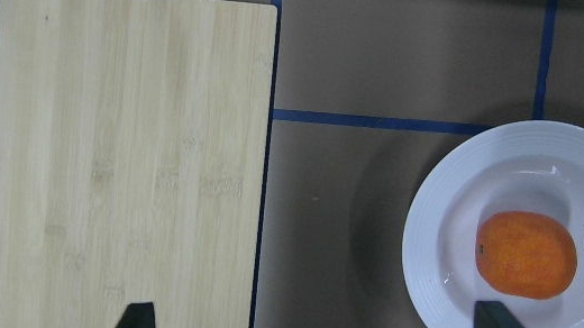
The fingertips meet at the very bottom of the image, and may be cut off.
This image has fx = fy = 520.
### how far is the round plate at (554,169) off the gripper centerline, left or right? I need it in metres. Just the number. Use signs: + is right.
0.240

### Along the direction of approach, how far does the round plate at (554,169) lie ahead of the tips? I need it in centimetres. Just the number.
29.9

